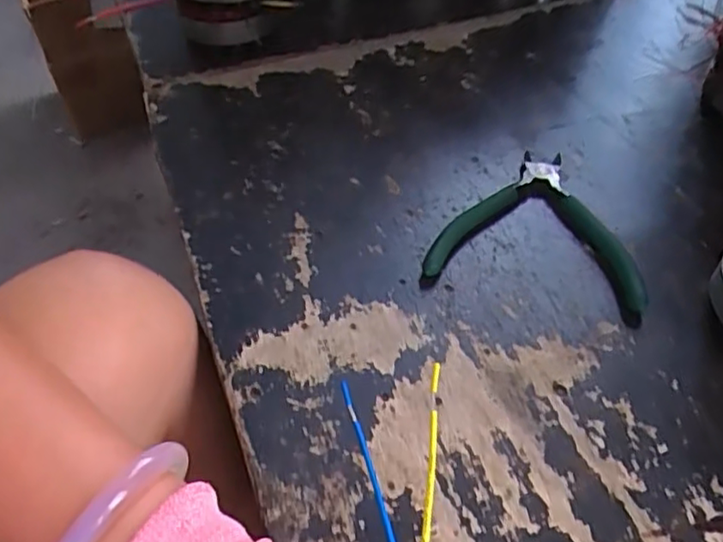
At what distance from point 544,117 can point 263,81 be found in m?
0.239

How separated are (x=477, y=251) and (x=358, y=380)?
0.124 meters

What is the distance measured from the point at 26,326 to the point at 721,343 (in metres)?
0.365

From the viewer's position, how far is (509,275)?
1.322 ft

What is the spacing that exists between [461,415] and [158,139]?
34.1 cm

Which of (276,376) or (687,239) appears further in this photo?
(687,239)

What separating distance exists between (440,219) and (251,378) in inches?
6.89

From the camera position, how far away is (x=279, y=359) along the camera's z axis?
0.358 m

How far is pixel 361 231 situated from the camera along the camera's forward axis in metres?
0.421

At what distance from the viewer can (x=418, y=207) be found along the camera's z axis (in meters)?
0.448

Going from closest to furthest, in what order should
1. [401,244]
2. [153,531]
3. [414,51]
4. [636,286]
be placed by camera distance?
[153,531], [636,286], [401,244], [414,51]

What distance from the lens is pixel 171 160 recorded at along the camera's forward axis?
1.657ft

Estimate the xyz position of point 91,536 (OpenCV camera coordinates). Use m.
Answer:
(-0.089, 0.088, 0.212)

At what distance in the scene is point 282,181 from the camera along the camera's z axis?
46.4 centimetres

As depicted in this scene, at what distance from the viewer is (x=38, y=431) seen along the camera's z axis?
0.235m

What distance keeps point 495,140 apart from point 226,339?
0.845 feet

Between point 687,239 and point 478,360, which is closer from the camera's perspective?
point 478,360

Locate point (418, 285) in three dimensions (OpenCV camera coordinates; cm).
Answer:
(3.6, 0.9, 40.2)

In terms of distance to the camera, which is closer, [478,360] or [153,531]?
[153,531]

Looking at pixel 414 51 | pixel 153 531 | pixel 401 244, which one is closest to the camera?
pixel 153 531

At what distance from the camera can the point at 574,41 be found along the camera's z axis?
595mm

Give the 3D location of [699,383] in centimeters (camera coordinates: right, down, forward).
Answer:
(18.2, 6.1, 34.9)

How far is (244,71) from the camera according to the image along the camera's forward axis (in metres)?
0.566
